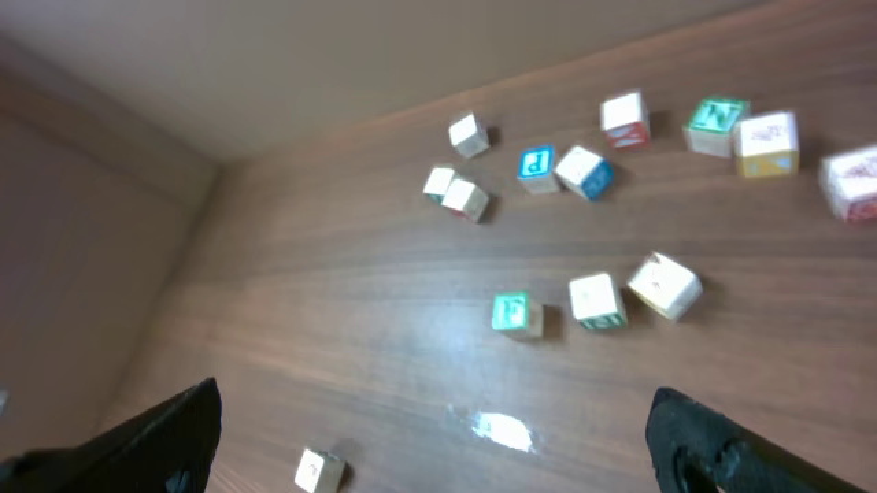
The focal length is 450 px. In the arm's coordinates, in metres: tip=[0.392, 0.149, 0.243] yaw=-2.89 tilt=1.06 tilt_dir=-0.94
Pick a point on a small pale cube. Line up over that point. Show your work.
Small pale cube: at (595, 296)
Spot straight below the gripper: (653, 467)
Offset right in the image ≈ -0.010 m
Offset up in the image ≈ 0.107 m
Image right, in the arm's axes = (cos(yaw), sin(yaw)) = (cos(-2.89), sin(-2.89)) = (-0.969, -0.249)
Image up, in the arm's axes = (-sin(yaw), cos(yaw)) = (0.249, -0.969)
Move = offset right × image right + offset up × image up = -0.010 × (-0.969, -0.249) + 0.107 × (0.249, -0.969) = (0.036, -0.101) m
Goal = tip + move = (0.392, 0.149) + (0.036, -0.101) = (0.428, 0.048) m
Length of the move = √(0.036² + (-0.101)²) = 0.107 m
Already lined up (within 0.02 m)? 0.107 ≥ 0.02, so no
